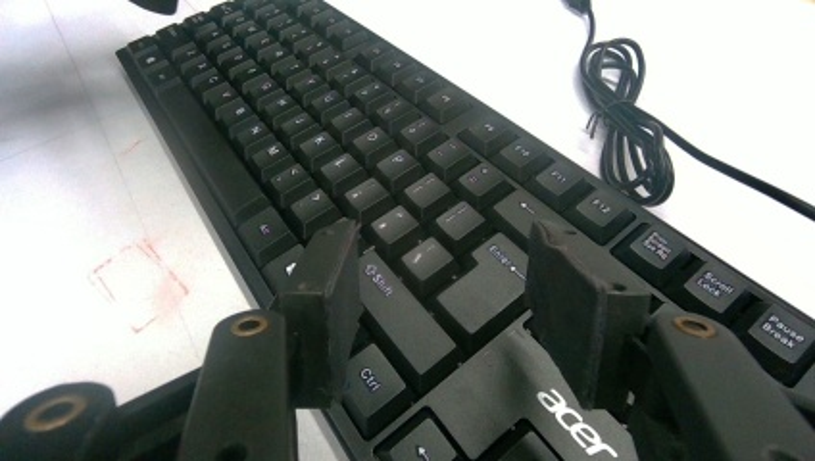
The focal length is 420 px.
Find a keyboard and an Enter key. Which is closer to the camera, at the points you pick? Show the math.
Keyboard: pixel (321, 131), depth ~ 18.9 cm
Enter key: pixel (479, 304), depth ~ 13.0 cm
Comparison: 13.0 < 18.9
Answer: Enter key
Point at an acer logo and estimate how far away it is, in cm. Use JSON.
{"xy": [585, 435], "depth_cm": 11.0}
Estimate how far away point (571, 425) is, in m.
0.11
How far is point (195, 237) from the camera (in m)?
0.18
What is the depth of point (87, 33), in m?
0.31
